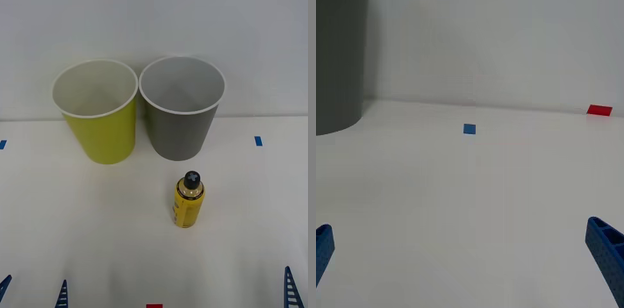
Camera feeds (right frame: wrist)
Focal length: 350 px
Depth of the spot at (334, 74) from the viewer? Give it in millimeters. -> 446 millimeters
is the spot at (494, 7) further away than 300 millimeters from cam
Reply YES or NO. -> YES
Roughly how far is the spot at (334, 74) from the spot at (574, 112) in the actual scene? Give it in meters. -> 0.440 meters
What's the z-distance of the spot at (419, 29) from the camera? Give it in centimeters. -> 56.9 centimeters
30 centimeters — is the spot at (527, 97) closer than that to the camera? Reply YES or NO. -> NO
